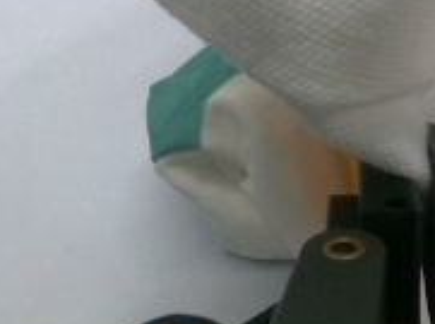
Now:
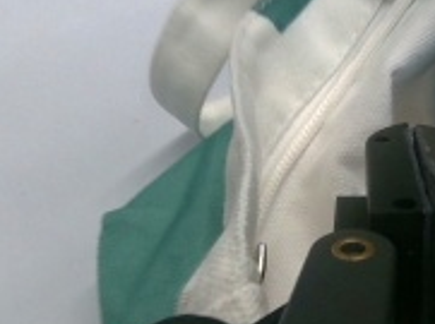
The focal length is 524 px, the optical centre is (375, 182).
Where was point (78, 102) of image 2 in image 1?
[131, 34]
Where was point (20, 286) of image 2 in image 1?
[94, 164]
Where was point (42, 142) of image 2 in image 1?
[105, 65]
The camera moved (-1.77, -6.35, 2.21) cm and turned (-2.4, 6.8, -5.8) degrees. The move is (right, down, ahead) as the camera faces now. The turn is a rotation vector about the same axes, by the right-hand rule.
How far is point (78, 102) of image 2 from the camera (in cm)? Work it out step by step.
Same point in image 1: (131, 34)
Lens distortion: small
Without the rotation = (131, 34) rotated by (2.4, -6.8, 5.8) degrees = (66, -30)
Disparity in y = -30 - 102 = -132 px
Pixels from centre = -30 - 182 = -212 px
Depth = (focal length * move down - pixels from centre * move ahead) / disparity = (524 * (-6.35) - (-212) * 2.21) / (-132) = (-3327.4 - (-468.52)) / (-132) = -2858.88 / (-132) = 21.7 cm
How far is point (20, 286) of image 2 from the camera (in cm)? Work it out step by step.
Same point in image 1: (94, 164)
Lens distortion: small
Without the rotation = (94, 164) rotated by (2.4, -6.8, 5.8) degrees = (12, 106)
Disparity in y = 106 - 286 = -180 px
Pixels from centre = 106 - 182 = -76 px
Depth = (focal length * move down - pixels from centre * move ahead) / disparity = (524 * (-6.35) - (-76) * 2.21) / (-180) = (-3327.4 - (-167.96)) / (-180) = -3159.44 / (-180) = 17.6 cm
